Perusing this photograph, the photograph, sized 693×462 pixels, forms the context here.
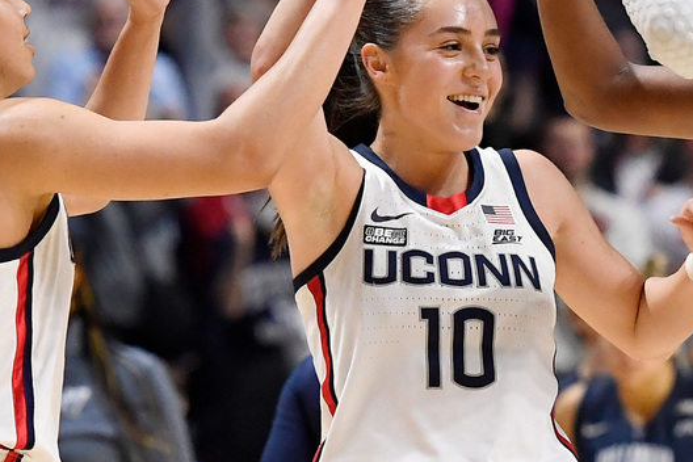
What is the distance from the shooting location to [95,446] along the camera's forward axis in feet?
41.0

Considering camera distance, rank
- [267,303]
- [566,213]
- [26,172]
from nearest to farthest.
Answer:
[26,172] < [566,213] < [267,303]

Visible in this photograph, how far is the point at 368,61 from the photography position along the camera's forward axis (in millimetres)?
8478

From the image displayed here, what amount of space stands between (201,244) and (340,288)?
11.5m

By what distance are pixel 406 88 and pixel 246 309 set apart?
999 cm

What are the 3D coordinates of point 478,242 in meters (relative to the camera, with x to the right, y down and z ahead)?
(0.32, 0.03, 7.98)

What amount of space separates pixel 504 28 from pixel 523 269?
49.1 ft

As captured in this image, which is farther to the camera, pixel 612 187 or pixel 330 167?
pixel 612 187

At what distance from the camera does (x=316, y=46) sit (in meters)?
7.27

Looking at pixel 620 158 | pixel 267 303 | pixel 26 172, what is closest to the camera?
pixel 26 172

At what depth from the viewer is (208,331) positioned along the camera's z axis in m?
18.7

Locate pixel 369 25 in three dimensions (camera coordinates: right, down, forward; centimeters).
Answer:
(6, -53, 854)

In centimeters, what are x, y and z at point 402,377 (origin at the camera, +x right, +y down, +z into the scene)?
(13, 34, 771)

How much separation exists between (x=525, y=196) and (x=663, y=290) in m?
0.43

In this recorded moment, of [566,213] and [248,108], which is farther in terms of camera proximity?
[566,213]

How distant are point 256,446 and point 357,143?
8301mm

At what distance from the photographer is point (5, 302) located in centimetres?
727

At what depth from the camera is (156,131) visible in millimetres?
7093

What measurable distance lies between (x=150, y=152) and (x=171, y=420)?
552 cm

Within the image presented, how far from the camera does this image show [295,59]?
725 centimetres

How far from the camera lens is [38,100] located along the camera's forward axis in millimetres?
7224

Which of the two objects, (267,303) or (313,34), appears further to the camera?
(267,303)

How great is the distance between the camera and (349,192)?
26.0ft
